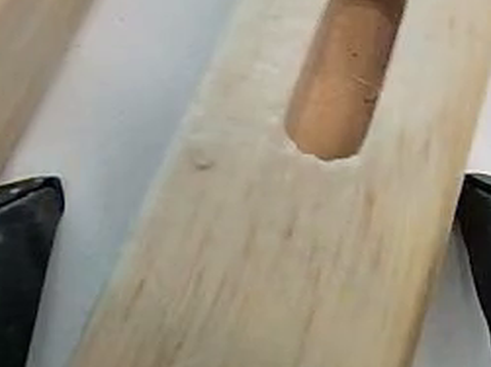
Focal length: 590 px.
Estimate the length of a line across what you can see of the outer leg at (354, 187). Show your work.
True span ~ 3.9 cm
Opposite edges: (189, 115), (448, 229)
Span in the image = sqrt((448 - 189)**2 + (229 - 115)**2) = 283 px
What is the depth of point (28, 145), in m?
0.109
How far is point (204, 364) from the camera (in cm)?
7.3
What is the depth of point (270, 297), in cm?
7.5
